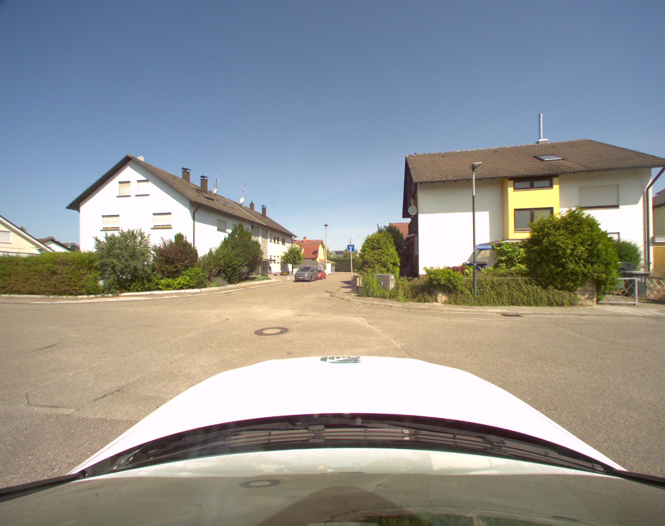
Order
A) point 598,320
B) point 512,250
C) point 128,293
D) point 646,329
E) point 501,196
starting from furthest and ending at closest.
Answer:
point 501,196 → point 128,293 → point 512,250 → point 598,320 → point 646,329

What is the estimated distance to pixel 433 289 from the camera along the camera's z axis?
9.97 metres

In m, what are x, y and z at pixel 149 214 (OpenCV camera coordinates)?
(-14.72, -3.66, 19.55)

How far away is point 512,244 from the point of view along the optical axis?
13345 millimetres

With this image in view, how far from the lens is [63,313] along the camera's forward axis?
8720mm

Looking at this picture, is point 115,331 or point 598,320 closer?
point 115,331

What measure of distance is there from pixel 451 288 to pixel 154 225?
21577 millimetres

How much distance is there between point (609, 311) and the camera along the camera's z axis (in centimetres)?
779

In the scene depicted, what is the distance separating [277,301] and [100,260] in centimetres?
982

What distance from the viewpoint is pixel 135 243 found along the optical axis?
13.3 meters

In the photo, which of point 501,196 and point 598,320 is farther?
point 501,196

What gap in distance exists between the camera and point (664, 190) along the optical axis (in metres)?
25.1

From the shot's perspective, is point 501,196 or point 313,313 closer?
point 313,313

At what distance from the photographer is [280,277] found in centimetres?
3263

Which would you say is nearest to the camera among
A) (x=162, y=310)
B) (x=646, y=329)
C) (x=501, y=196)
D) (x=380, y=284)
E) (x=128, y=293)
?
(x=646, y=329)

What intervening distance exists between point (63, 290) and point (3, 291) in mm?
4614

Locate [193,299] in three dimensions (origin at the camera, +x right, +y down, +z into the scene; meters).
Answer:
(-7.33, 1.89, 12.73)

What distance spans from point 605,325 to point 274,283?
2257 cm

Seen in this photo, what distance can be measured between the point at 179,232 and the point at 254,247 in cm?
594

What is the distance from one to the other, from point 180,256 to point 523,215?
2153 centimetres

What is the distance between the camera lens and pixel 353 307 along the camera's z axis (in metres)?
9.19

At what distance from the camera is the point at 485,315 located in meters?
7.59

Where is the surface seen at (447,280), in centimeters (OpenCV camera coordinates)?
(423, 73, 957)
